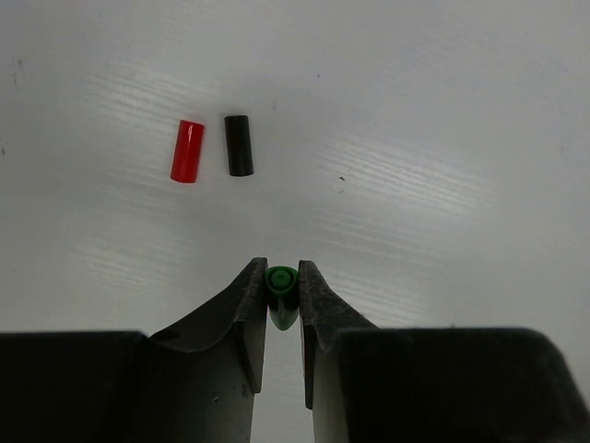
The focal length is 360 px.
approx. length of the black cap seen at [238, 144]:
0.030 metres
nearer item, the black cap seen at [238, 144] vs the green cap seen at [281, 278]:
The green cap
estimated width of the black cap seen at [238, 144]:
0.012 metres
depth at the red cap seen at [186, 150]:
0.180 metres
